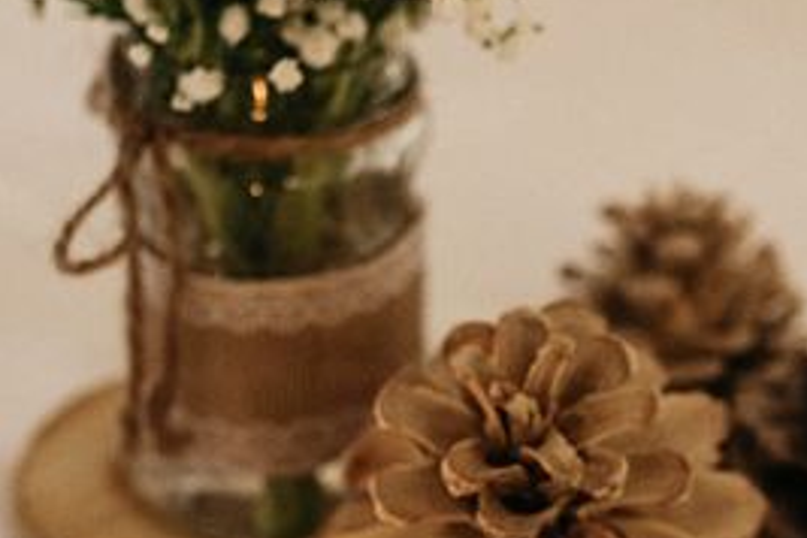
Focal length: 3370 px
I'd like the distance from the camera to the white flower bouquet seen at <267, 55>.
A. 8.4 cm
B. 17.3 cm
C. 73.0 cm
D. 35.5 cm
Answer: C
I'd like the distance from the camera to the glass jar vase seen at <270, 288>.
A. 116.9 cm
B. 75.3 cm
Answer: B
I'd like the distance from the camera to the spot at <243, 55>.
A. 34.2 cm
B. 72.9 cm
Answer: B
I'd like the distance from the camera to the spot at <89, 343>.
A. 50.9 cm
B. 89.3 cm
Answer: B
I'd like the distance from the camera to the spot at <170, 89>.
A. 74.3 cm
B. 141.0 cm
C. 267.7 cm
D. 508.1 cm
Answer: A
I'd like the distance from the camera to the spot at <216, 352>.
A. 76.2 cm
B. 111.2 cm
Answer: A
